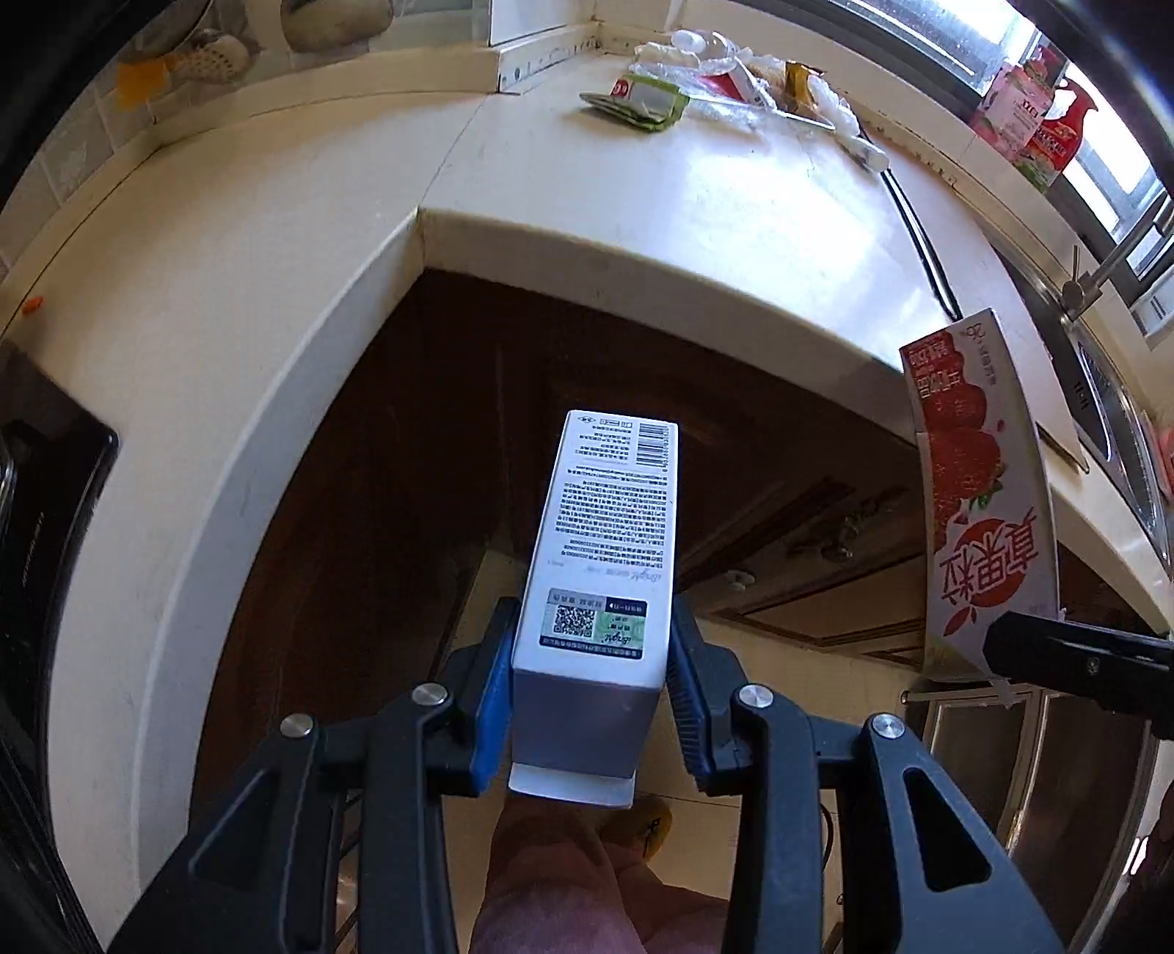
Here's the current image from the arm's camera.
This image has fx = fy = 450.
**Toward the white box at (604,557): does the dark wooden cabinet doors at (411,455) go closer to the camera or farther from the camera?**
closer

**Looking at the gripper camera image, is the white box at (604,557) wider than 7 cm? Return a boolean.**
false

**The dark wooden cabinet doors at (411,455) is the target. Which way does the white box at (604,557) have to move in the image to reach it, right or left?**
left

